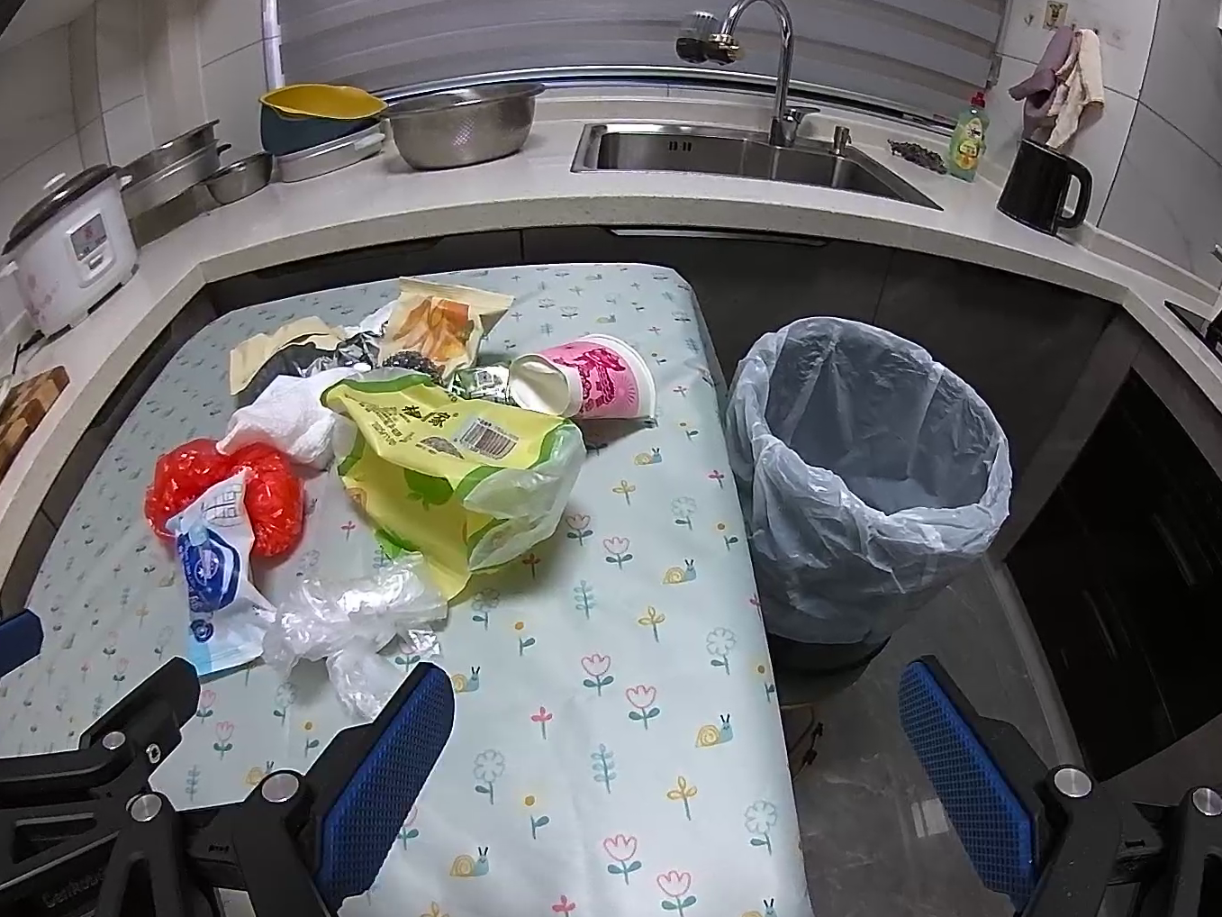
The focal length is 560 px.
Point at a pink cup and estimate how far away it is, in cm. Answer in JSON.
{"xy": [596, 377], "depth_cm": 34.8}
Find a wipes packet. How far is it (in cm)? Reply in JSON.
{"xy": [212, 531], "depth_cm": 25.0}
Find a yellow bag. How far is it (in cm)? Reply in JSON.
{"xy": [466, 483], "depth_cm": 24.5}
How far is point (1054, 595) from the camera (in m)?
1.004
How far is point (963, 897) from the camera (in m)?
0.764
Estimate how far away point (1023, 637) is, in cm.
110.4
